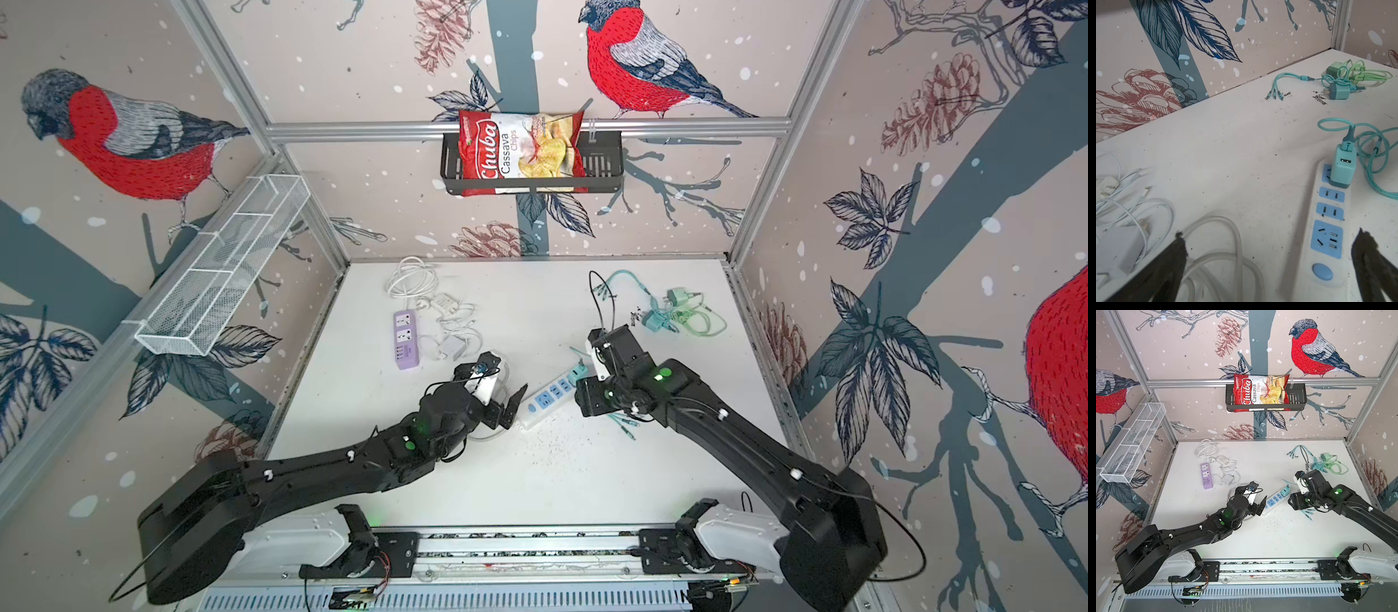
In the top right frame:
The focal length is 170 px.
**Question:** Euclidean distance, fingertips → the teal plug located at x=1343, y=170 (meters)? Round it.
**Answer:** 0.16m

